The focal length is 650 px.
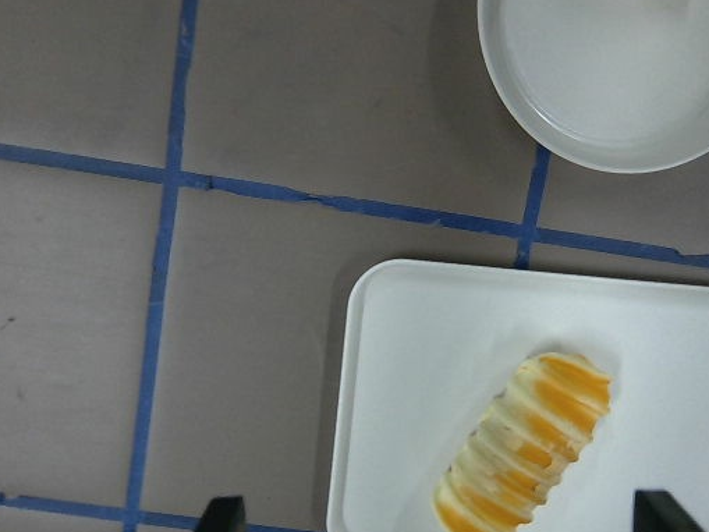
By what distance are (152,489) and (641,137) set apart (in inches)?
16.15

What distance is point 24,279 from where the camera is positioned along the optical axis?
439mm

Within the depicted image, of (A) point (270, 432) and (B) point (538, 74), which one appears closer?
(B) point (538, 74)

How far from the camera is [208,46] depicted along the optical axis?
0.417 m

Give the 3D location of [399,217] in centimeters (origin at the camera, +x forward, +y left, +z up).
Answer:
(43.2, -3.0, 3.2)

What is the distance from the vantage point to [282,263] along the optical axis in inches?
17.19

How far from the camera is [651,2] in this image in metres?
0.406

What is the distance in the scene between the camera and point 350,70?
16.47 inches

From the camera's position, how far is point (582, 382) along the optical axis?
0.414 metres

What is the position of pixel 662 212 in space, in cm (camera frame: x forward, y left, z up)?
(43.0, -20.9, 3.6)

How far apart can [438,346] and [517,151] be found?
0.465 ft

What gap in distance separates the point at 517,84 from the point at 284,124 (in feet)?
0.494

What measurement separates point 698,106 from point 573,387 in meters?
0.201

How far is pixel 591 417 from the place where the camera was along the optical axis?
1.361 ft

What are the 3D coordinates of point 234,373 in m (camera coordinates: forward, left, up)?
(0.448, 0.082, -0.074)

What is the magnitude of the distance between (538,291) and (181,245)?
0.242 metres

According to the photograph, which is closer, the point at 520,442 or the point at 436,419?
the point at 520,442

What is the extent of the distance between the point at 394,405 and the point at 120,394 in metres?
0.188

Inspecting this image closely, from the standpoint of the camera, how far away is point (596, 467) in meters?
0.456

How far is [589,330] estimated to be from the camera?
0.442m
